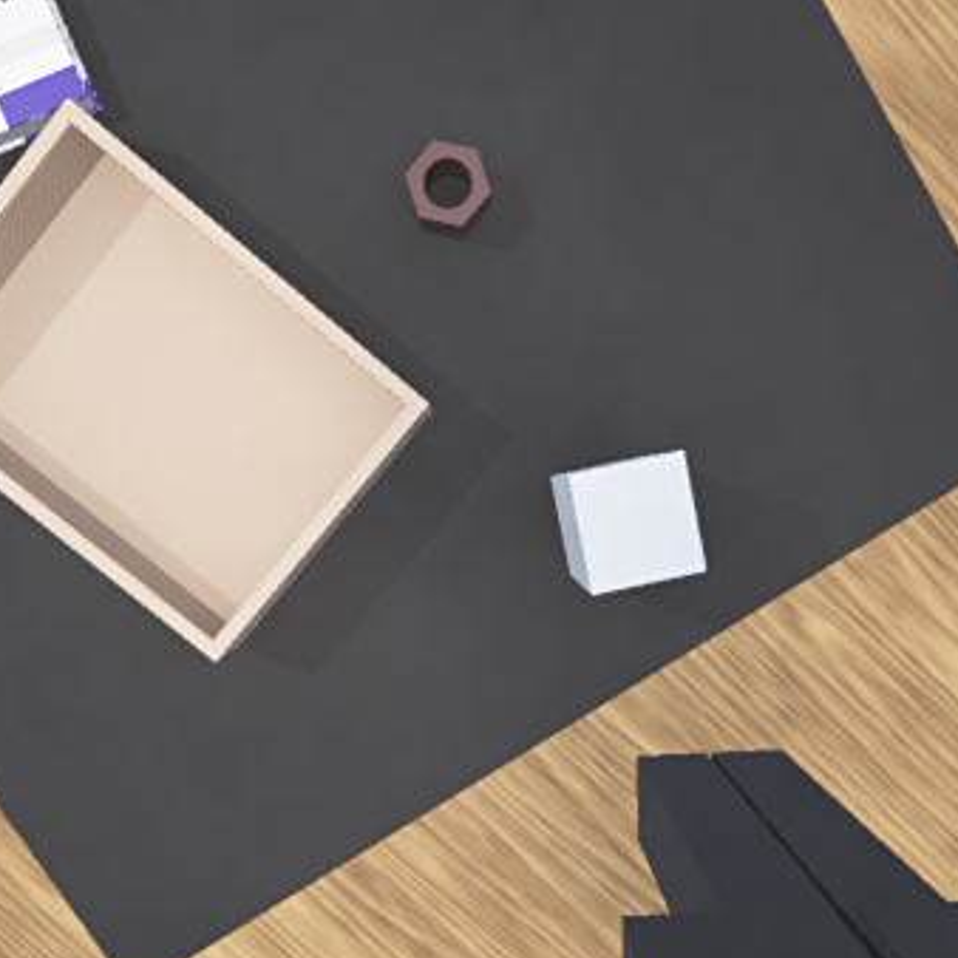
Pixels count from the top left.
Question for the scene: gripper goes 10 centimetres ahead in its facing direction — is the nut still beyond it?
yes
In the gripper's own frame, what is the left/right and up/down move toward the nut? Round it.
5 centimetres left and 16 centimetres up
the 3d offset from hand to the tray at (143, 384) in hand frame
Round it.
16 centimetres left, 8 centimetres up and 15 centimetres forward
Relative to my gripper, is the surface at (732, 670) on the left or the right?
right
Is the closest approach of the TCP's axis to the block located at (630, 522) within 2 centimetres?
no
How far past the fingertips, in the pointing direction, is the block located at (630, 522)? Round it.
around 10 centimetres
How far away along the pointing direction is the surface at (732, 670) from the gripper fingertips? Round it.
around 15 centimetres
